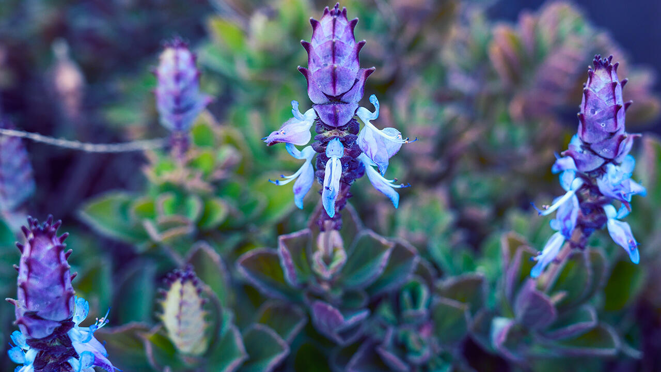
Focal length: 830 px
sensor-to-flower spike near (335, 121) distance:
27 centimeters
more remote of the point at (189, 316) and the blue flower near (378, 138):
the point at (189, 316)
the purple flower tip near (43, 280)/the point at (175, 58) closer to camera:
the purple flower tip near (43, 280)
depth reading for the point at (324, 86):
26 centimeters
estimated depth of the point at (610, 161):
28 centimeters
